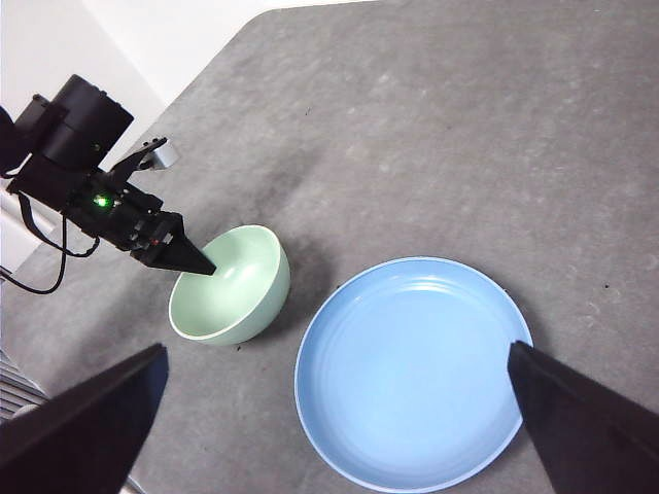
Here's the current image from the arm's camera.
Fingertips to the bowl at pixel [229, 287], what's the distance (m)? 0.415 metres
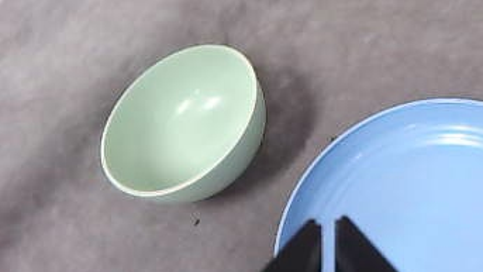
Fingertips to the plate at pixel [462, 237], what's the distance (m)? 0.295 metres
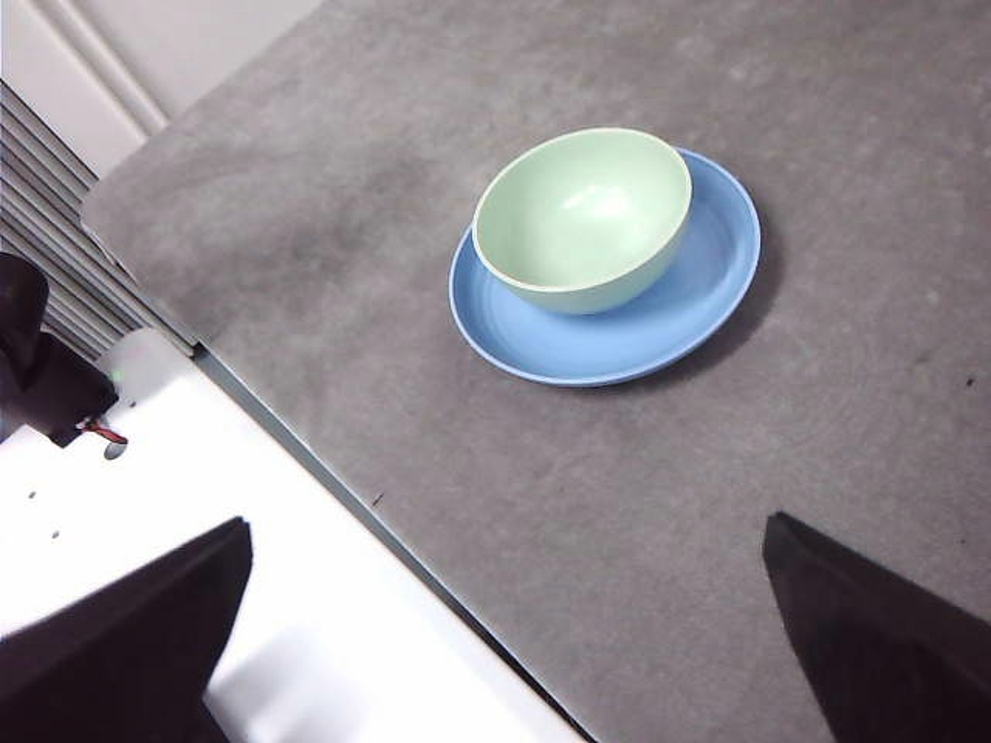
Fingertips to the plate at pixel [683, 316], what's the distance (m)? 0.322 metres
